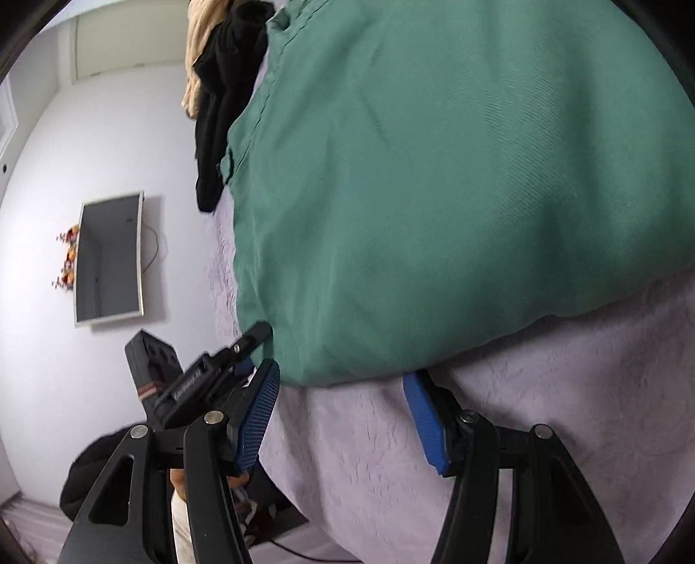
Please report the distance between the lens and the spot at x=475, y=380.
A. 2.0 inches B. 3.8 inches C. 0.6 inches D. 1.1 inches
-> B
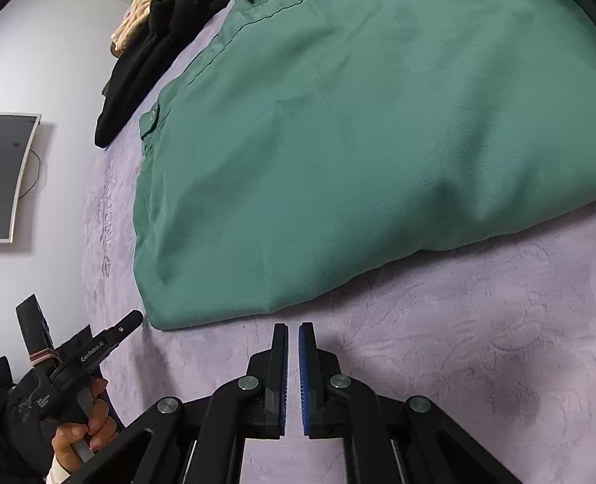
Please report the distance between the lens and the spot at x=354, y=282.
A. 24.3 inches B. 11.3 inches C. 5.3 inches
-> C
